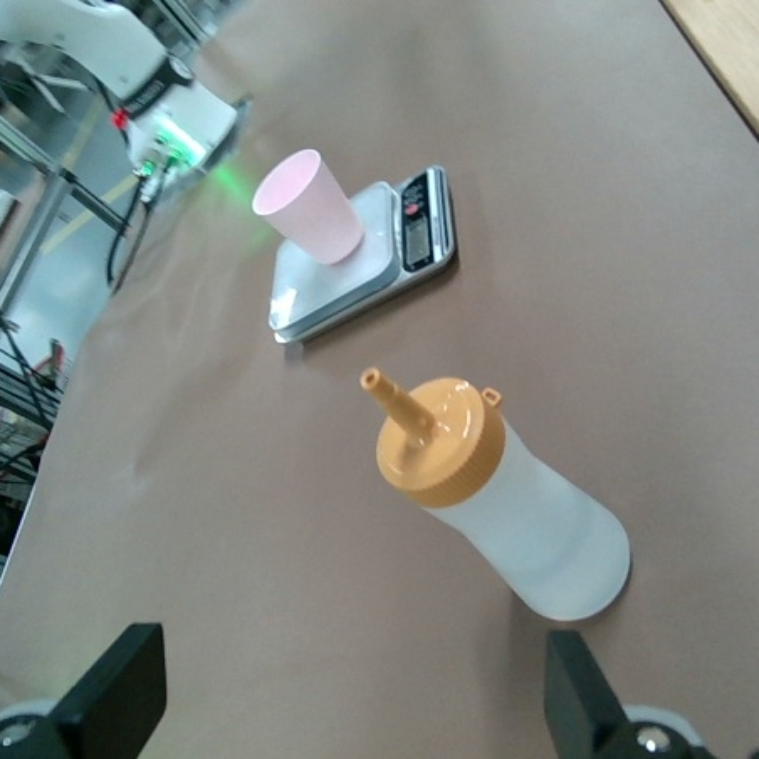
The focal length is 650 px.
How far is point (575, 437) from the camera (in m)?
0.417
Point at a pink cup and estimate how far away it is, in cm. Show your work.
Position in the image: (301, 197)
Edges: (273, 169), (353, 249)
Apparent size = sqrt((353 - 273)**2 + (249 - 169)**2) = 113 px
True size ~ 10.3 cm
Depth = focal length * true size / apparent size = 650 * 10.3 / 113 = 59.2 cm
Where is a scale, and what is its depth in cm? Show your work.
Position in the image: (405, 247)
Edges: (273, 296), (451, 206)
Apparent size = sqrt((451 - 273)**2 + (296 - 206)**2) = 199 px
True size ~ 19.8 cm
Depth = focal length * true size / apparent size = 650 * 19.8 / 199 = 64.7 cm
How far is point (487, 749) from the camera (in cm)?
34.6
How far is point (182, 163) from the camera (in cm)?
110.0
